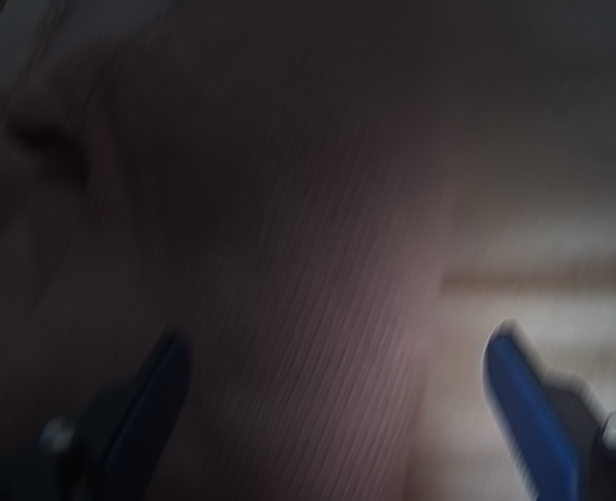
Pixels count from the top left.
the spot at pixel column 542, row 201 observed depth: 5.5 inches
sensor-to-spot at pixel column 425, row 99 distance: 5.7 inches
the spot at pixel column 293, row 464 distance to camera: 4.8 inches
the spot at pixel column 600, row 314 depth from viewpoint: 4.9 inches
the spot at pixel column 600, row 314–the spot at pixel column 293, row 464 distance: 3.8 inches
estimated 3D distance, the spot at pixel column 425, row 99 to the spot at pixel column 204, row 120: 2.7 inches
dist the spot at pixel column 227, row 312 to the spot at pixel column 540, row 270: 3.7 inches
